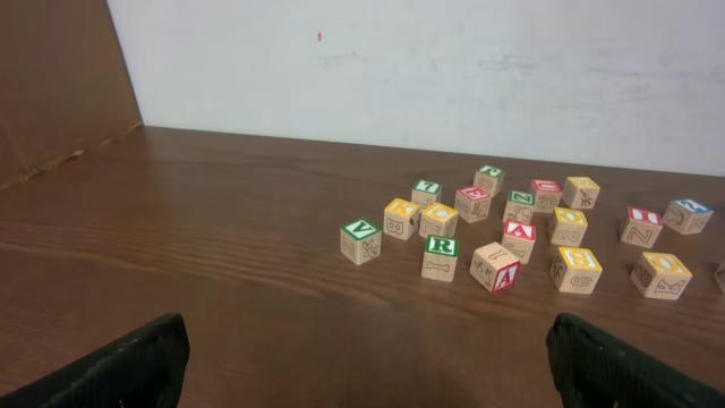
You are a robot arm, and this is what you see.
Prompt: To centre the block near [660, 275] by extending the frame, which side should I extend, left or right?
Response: Right.

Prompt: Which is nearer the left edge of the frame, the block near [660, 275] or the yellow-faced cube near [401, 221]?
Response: The yellow-faced cube.

